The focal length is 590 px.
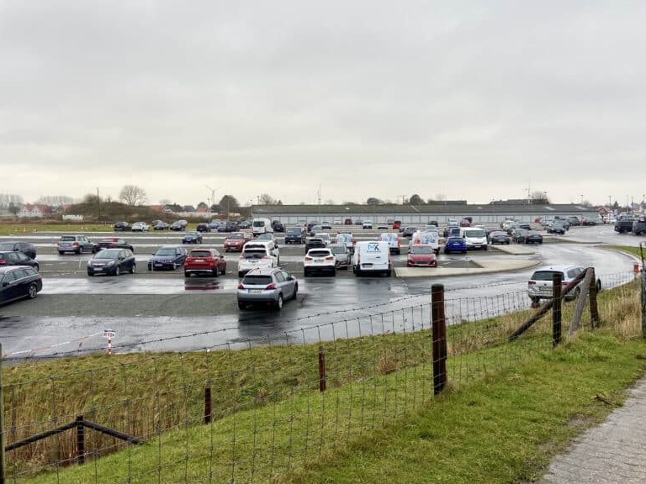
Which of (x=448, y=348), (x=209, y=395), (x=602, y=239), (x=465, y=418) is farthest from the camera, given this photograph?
(x=602, y=239)

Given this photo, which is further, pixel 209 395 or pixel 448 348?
pixel 448 348

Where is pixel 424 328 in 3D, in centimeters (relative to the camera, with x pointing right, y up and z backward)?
(305, -260, -1780)

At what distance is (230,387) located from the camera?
42.2ft

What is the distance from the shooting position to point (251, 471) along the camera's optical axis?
554 centimetres

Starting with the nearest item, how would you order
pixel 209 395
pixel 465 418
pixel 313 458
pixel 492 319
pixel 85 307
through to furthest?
pixel 313 458, pixel 465 418, pixel 209 395, pixel 492 319, pixel 85 307

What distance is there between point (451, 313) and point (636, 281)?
8.06 metres

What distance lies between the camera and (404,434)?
6382 mm

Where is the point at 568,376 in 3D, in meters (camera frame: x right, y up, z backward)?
(3.70, -2.03, -8.96)

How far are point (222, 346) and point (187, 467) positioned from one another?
1021 cm

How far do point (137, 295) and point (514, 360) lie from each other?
19277mm

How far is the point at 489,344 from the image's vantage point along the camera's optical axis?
1289 cm

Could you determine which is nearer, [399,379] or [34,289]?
[399,379]

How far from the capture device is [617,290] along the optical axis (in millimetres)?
22004

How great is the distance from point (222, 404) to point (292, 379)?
170 centimetres

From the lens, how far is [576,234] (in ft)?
262

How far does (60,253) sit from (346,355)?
40.5m

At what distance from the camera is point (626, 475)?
5.68m

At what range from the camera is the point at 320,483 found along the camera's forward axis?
5199 millimetres

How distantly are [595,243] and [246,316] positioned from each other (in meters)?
50.2

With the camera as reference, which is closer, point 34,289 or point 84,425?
point 84,425

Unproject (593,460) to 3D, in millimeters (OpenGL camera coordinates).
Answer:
(2733, -2217, -5997)

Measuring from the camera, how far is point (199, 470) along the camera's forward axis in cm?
572
